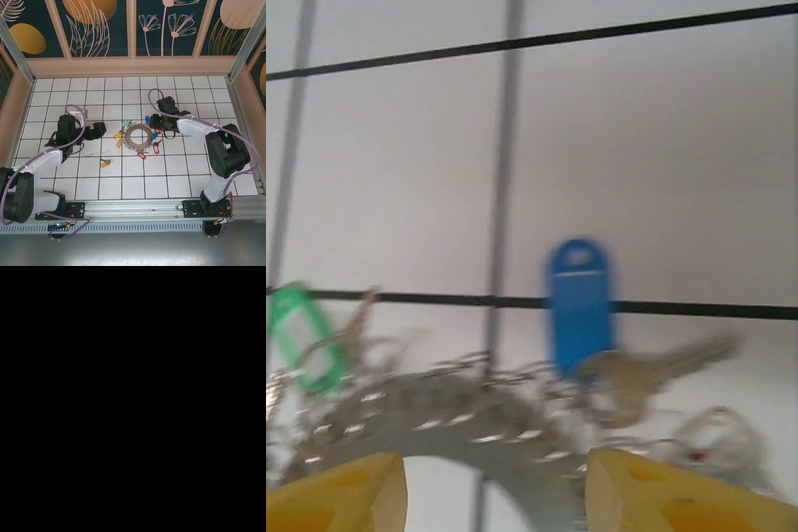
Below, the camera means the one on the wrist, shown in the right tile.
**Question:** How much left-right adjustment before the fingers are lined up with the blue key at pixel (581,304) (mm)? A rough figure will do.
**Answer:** right by 30

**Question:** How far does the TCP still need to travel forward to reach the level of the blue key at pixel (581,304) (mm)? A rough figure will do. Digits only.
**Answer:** 82

